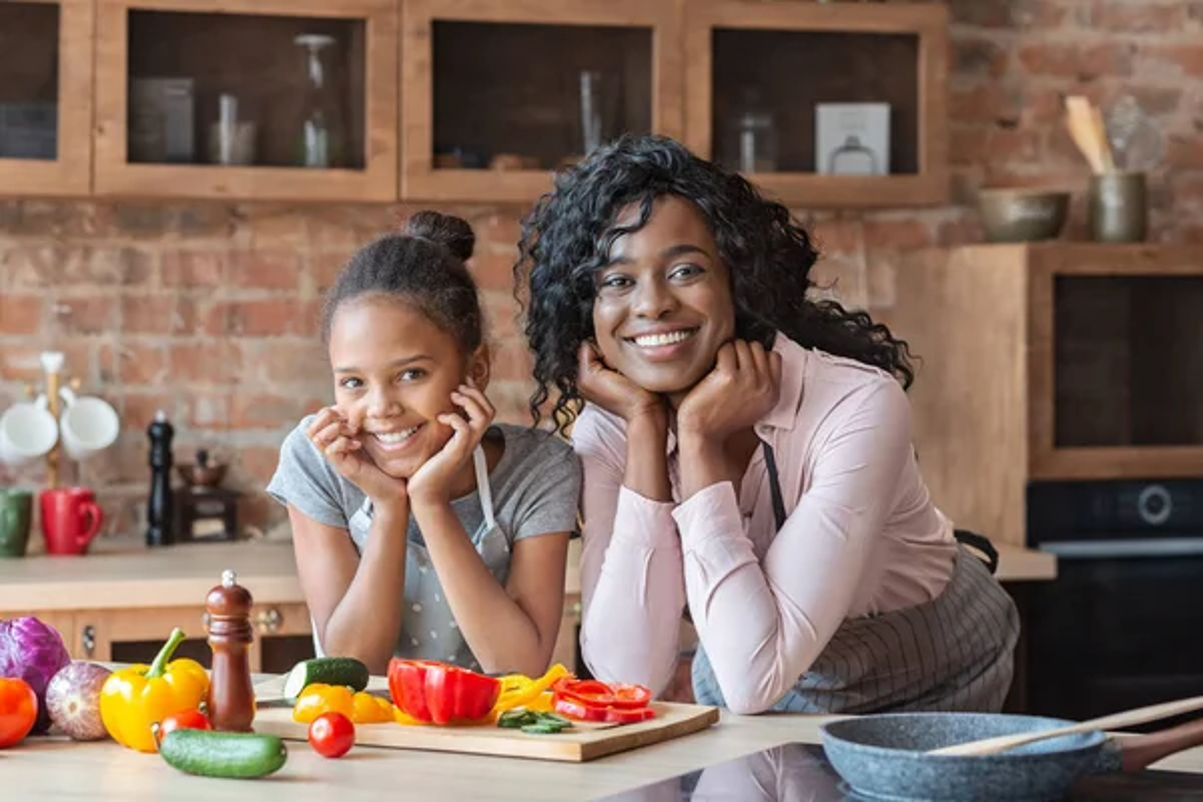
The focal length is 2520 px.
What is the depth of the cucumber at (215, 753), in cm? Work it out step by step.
Endpoints: (158, 750), (286, 759)
Actual span ≈ 12.1 cm
Apparent span = √((286 − 158)² + (759 − 750)²) = 128 px
Distance = focal length × actual span / apparent span = 2520 × 12.1 / 128 = 238.2 cm
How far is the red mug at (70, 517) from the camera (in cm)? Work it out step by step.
Endpoints: (70, 487), (70, 555)
Actual span ≈ 11.8 cm
Apparent span = 555 − 487 = 68 px
Distance = focal length × actual span / apparent span = 2520 × 11.8 / 68 = 437.3 cm
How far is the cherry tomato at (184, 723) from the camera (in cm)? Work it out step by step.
Endpoints: (157, 728), (209, 719)
Actual span ≈ 5.1 cm
Apparent span = √((209 − 157)² + (728 − 719)²) = 53 px
Distance = focal length × actual span / apparent span = 2520 × 5.1 / 53 = 242.5 cm
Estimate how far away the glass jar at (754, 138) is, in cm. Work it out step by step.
Endpoints: (756, 111), (758, 172)
Actual span ≈ 11.2 cm
Apparent span = √((758 − 756)² + (172 − 111)²) = 61 px
Distance = focal length × actual span / apparent span = 2520 × 11.2 / 61 = 462.7 cm
